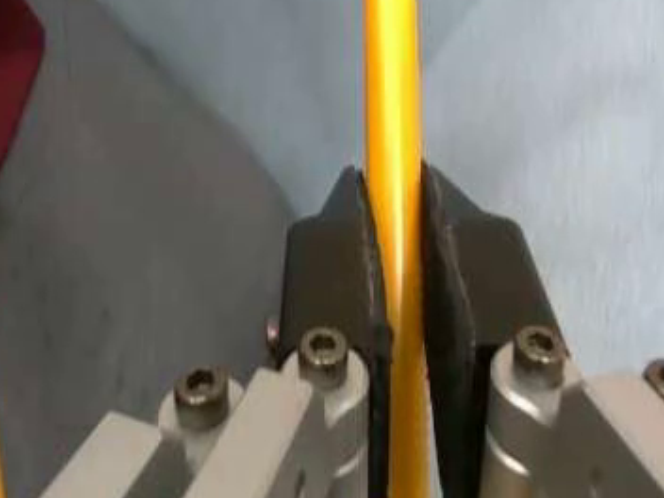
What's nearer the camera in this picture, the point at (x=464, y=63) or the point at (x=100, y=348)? The point at (x=100, y=348)
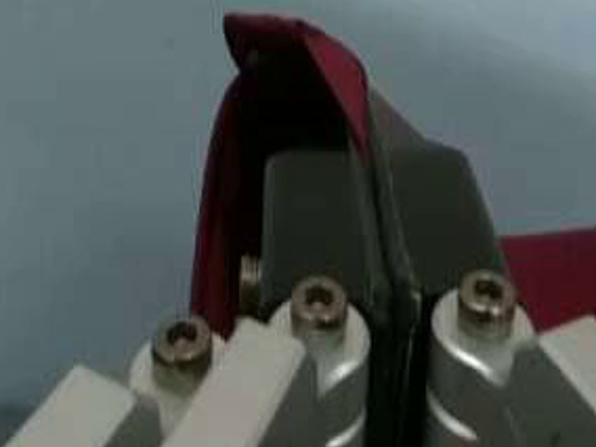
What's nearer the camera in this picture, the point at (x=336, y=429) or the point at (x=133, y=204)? The point at (x=336, y=429)
